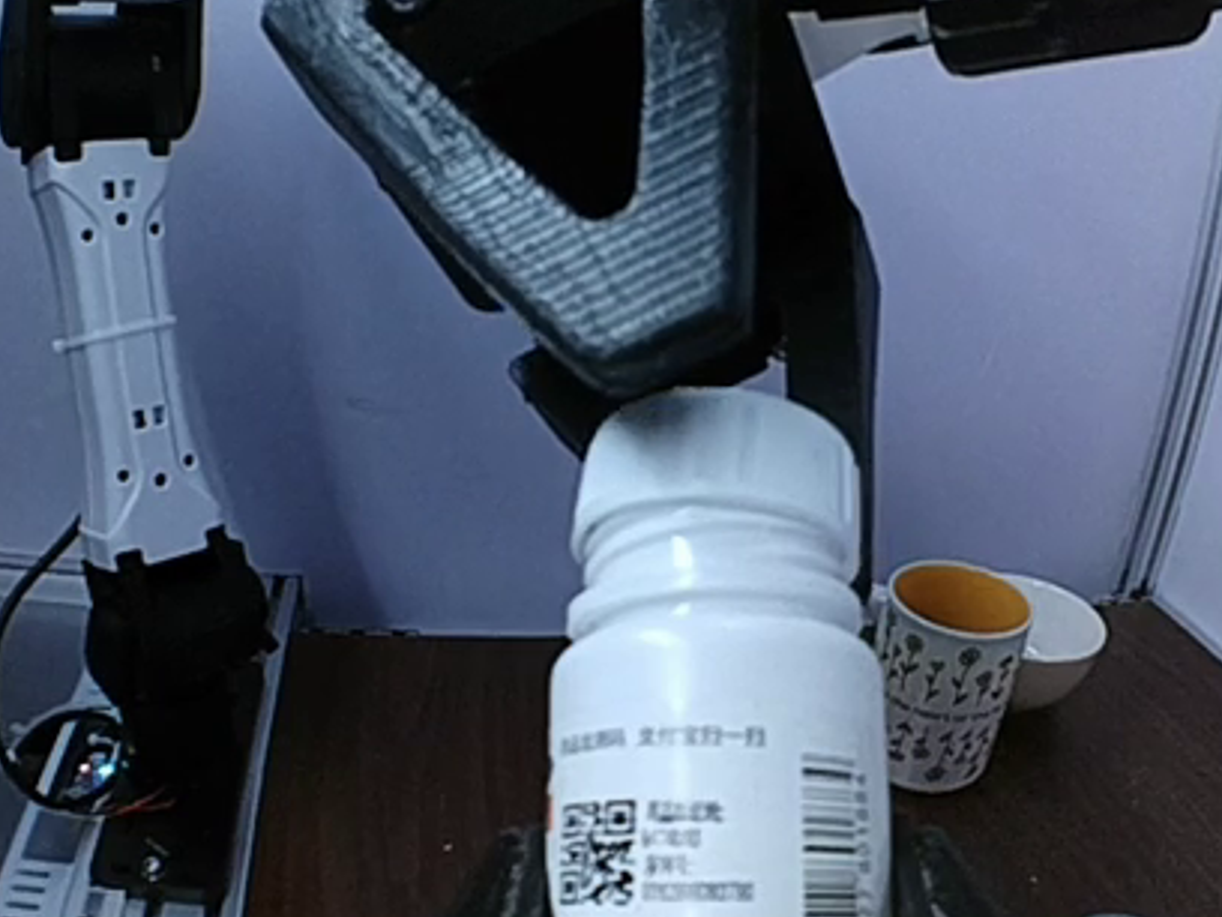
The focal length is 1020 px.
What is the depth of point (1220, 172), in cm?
78.4
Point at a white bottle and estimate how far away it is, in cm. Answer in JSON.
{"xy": [723, 801], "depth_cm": 7.5}
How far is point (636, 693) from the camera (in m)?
0.081
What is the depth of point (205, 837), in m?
0.424
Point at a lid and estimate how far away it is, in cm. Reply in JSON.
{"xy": [741, 451], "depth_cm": 9.4}
